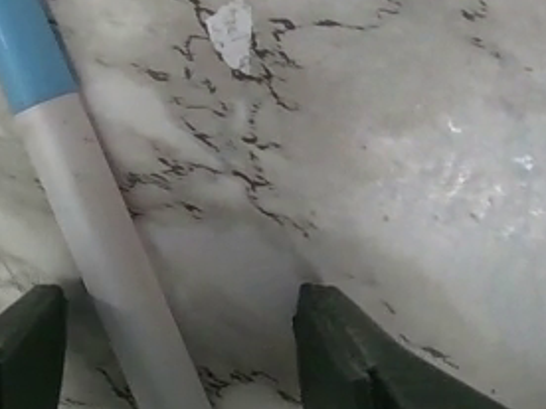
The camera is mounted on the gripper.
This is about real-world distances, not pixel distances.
Distance from the spot at (10, 81) to the spot at (461, 236)? Tell me briefly.

About 88 millimetres apart.

quick q: the spot at (539, 216) under 100 millimetres from the cam? Answer yes or no.

no

camera to the spot at (99, 236) distance pls
Tell me briefly.

Around 140 millimetres.

